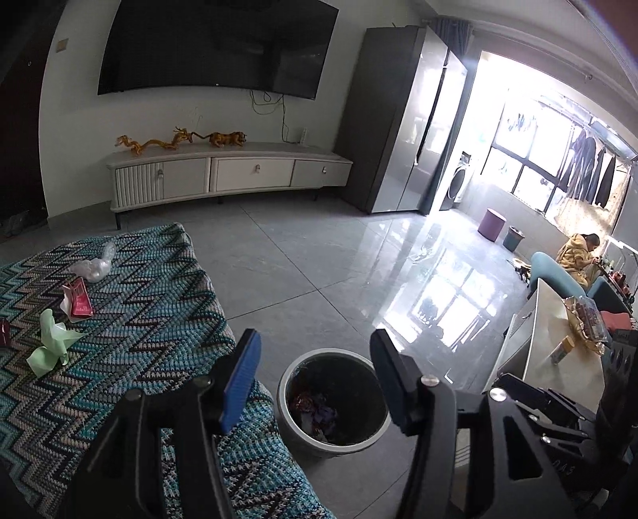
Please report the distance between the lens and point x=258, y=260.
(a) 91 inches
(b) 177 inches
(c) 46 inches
(c) 46 inches
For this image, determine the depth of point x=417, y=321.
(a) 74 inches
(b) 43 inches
(b) 43 inches
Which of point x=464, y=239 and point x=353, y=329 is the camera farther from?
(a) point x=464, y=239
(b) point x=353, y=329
(a) point x=464, y=239
